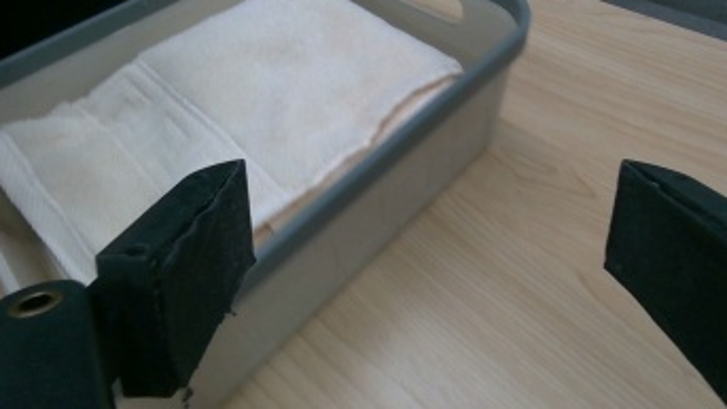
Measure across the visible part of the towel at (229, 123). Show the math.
Real span ≈ 21.2 cm
Endpoints: (34, 227), (403, 32)
Apparent span = √((403 - 34)² + (227 - 32)²) = 417 px
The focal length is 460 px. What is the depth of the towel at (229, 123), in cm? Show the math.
Distance from the camera = focal length · real span / apparent span = 460 · 21.2 / 417 = 23.4 cm
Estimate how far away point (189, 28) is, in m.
0.292
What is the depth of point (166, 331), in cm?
6.4
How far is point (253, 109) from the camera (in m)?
0.238
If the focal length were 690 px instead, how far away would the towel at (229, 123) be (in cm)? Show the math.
Distance from the camera = focal length · real span / apparent span = 690 · 21.2 / 417 = 35.1 cm
